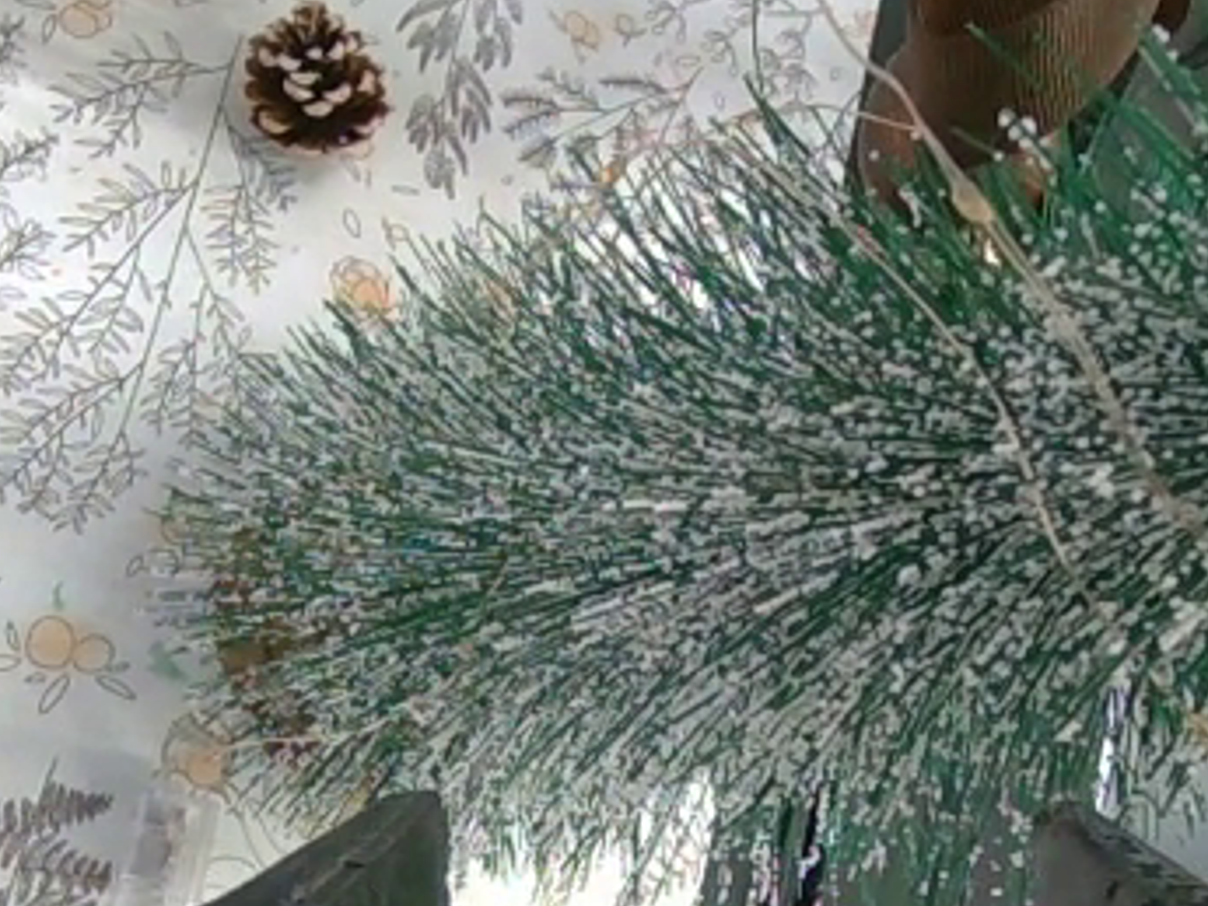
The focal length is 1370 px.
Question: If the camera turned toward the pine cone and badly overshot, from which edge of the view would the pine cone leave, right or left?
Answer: Right

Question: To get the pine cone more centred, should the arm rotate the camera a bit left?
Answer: Yes

